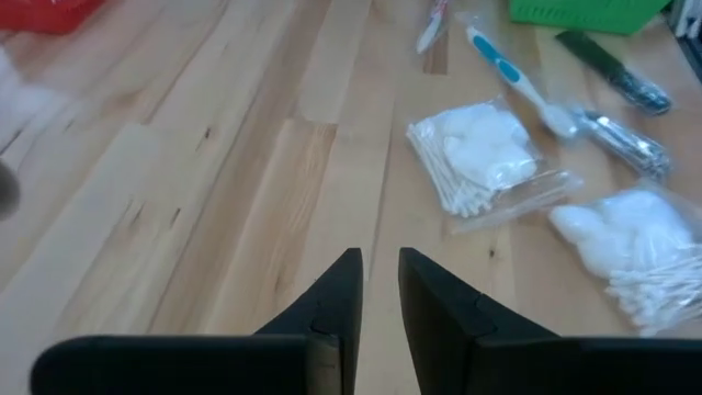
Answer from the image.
gripper lateral delta to the silvery sachet at (625, 143)	Right: 20 centimetres
the silvery sachet at (625, 143) along-axis offset from the jaw tips	18 centimetres
